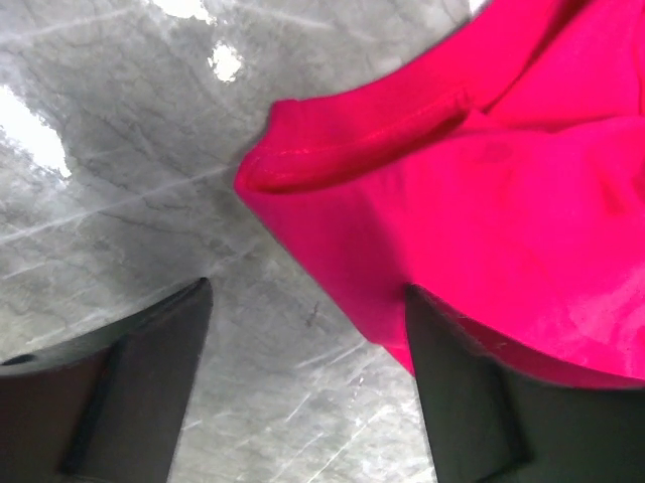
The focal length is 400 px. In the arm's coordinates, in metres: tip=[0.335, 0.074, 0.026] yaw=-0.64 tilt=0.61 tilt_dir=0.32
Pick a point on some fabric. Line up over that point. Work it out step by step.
Fabric: at (476, 176)
Going straight down, the gripper lands at: (292, 273)
Error right in the picture ≈ 0.072 m
Error up in the picture ≈ 0.039 m
Picture right, in the arm's axes = (cos(yaw), sin(yaw)) = (cos(-0.64), sin(-0.64)) = (0.802, -0.597)
Picture up, in the arm's axes = (-sin(yaw), cos(yaw)) = (0.597, 0.802)
Move = error right × picture right + error up × picture up = 0.072 × (0.802, -0.597) + 0.039 × (0.597, 0.802) = (0.081, -0.012) m
New position = tip + move = (0.335, 0.074) + (0.081, -0.012) = (0.416, 0.062) m
Distance to move = √(0.081² + (-0.012)²) = 0.082 m
Lined up already (within 0.02 m)? 0.082 ≥ 0.02, so no
